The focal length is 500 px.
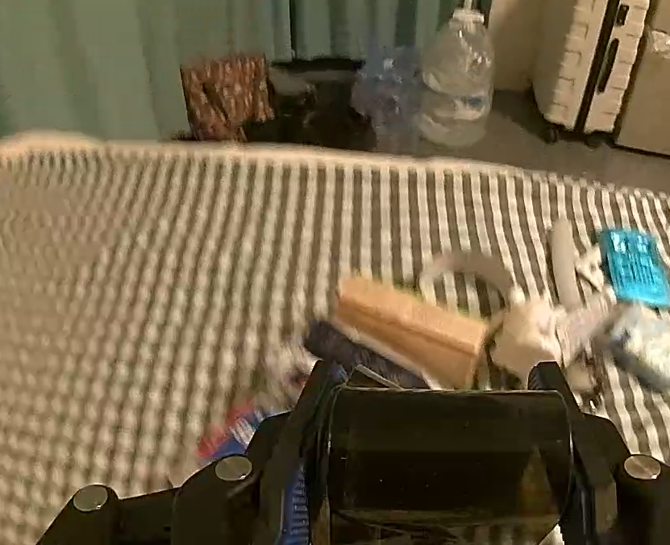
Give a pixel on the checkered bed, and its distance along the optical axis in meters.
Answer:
(131, 261), 0.453 meters

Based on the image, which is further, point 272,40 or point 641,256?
point 272,40

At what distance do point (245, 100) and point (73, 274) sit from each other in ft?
4.06

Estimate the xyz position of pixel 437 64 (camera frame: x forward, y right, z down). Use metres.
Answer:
(1.425, 0.300, -0.645)

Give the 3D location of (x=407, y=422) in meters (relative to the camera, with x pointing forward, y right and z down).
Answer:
(0.089, 0.013, 0.028)

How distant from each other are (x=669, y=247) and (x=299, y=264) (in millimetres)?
380

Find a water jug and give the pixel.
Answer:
(459, 84)

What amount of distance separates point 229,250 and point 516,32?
5.733 ft

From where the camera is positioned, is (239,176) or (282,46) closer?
(239,176)

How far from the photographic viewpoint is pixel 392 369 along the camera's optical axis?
30.2cm

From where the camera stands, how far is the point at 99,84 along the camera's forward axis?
3.084 ft

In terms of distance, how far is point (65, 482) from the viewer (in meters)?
0.32

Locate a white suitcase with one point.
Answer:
[588, 60]

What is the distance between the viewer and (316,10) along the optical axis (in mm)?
1854

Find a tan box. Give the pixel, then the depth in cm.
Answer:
(414,326), 31.8 cm

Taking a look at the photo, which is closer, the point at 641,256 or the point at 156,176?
the point at 641,256

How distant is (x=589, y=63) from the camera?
137.6 centimetres

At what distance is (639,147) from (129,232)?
1.78 m

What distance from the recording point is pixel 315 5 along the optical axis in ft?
6.03

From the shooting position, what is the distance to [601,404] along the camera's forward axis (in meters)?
0.34

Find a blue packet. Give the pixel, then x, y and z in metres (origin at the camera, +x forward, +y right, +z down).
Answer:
(636, 265), at (0.407, 0.282, -0.004)

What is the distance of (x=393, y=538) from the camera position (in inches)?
3.46
